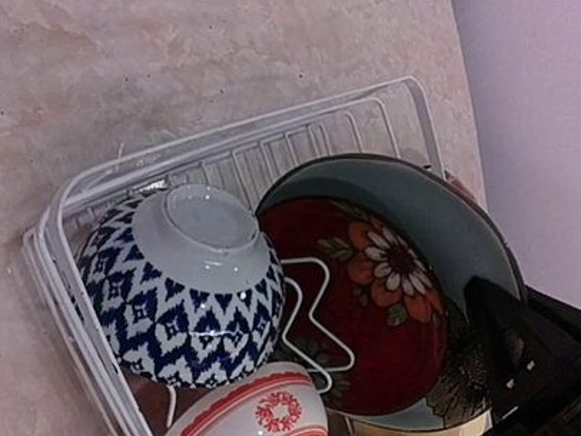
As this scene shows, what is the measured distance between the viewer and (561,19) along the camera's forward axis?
71.5 cm

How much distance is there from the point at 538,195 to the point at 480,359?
24.15 inches

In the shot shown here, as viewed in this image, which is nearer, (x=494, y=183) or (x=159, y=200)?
(x=159, y=200)

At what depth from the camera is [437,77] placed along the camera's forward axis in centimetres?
67.9

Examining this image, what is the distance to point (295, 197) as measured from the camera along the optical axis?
31.5cm

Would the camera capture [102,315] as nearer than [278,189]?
Yes

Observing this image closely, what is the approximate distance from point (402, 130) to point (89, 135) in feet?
1.278

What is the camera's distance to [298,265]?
1.051 feet

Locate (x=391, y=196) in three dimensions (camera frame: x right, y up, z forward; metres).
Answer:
(0.057, 0.012, 0.283)

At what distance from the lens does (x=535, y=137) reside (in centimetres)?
77.3

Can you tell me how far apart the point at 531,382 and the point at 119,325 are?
0.197 metres

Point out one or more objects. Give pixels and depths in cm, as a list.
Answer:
- red floral plate (365, 299): 30.3 cm

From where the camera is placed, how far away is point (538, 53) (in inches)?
29.57

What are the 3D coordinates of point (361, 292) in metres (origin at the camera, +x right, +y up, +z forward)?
(0.043, -0.045, 0.304)

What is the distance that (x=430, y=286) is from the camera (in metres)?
0.277

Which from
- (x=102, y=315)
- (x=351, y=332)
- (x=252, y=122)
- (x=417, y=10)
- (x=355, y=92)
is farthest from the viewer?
(x=417, y=10)

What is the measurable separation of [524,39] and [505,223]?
323mm

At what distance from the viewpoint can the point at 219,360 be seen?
218mm
